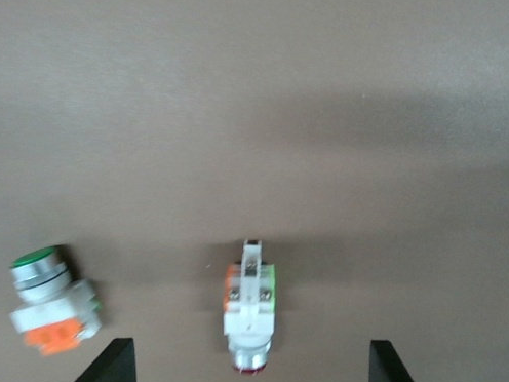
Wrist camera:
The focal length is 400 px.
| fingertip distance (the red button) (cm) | 7.4 |
